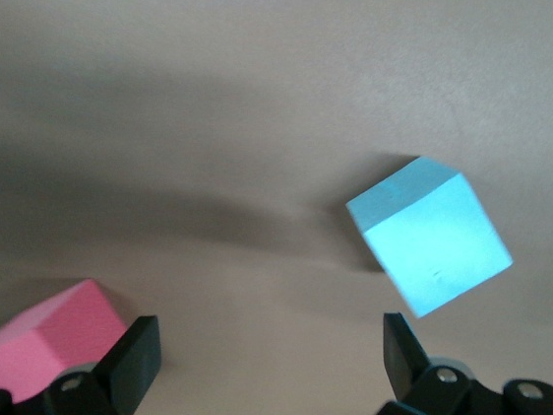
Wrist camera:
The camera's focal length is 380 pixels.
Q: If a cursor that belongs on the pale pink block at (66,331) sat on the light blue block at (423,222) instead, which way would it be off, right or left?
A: right
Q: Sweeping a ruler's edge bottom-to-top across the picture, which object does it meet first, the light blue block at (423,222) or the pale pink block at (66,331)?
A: the pale pink block
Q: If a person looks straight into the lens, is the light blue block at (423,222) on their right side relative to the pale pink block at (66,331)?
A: no
